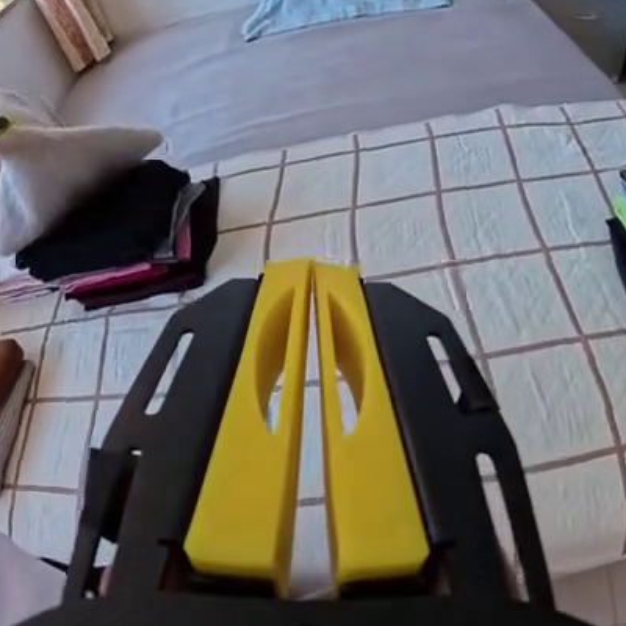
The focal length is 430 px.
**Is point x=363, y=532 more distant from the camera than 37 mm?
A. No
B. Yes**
B.

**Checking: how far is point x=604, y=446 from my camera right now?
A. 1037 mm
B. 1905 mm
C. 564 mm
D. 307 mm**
C.

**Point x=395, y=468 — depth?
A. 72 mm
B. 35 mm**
A.

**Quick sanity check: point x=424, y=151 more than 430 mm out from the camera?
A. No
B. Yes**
B.

